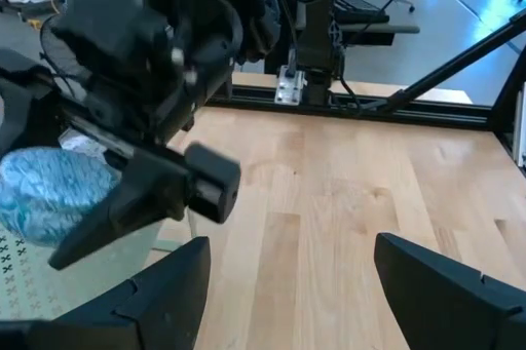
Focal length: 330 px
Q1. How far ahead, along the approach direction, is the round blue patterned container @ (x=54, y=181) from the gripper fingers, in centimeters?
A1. 6.9 centimeters

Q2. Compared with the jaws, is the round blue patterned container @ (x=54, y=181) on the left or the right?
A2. left

